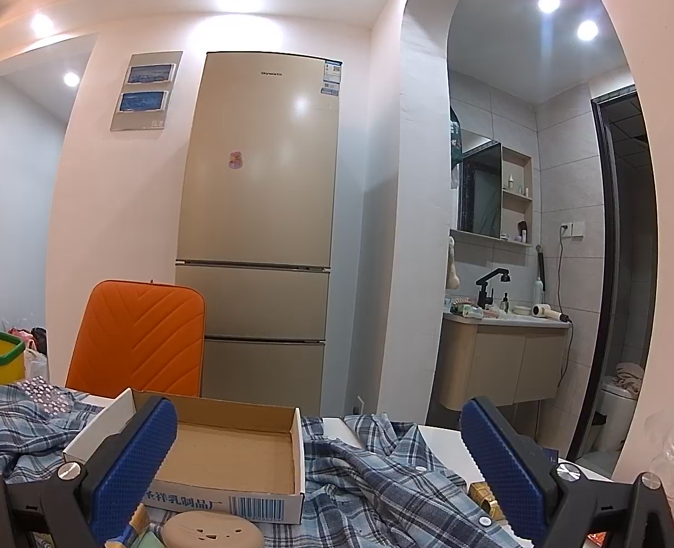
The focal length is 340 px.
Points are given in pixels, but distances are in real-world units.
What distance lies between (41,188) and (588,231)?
14.426 ft

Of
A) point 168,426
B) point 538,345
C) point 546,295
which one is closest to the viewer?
point 168,426

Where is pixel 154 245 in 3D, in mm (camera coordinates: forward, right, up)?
(1474, -870, 149)

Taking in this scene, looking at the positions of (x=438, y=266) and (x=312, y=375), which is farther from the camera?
(x=438, y=266)

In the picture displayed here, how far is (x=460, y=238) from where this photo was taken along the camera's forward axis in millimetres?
1800

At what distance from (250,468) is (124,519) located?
31.5 centimetres

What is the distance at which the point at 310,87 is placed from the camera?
111.6 cm

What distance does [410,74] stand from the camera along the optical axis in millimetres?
1280

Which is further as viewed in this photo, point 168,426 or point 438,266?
point 438,266

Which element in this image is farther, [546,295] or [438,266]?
[546,295]

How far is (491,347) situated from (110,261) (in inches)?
72.12

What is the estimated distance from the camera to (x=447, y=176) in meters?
1.315

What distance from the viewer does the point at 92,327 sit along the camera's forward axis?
647 mm

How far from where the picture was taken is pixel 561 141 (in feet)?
5.682

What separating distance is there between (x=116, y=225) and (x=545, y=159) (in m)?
2.574

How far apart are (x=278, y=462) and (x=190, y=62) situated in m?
1.916

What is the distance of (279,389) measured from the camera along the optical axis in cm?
111.0

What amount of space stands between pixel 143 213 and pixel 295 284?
931mm

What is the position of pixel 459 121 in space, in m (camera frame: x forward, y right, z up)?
(1.819, 0.740, 0.926)

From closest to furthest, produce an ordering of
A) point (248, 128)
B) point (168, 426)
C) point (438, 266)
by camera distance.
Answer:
point (168, 426) < point (248, 128) < point (438, 266)

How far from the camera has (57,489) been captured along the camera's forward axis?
4.5 centimetres

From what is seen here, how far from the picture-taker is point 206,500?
0.231 metres

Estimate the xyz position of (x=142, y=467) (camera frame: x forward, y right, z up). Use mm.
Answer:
(71, -53, -52)
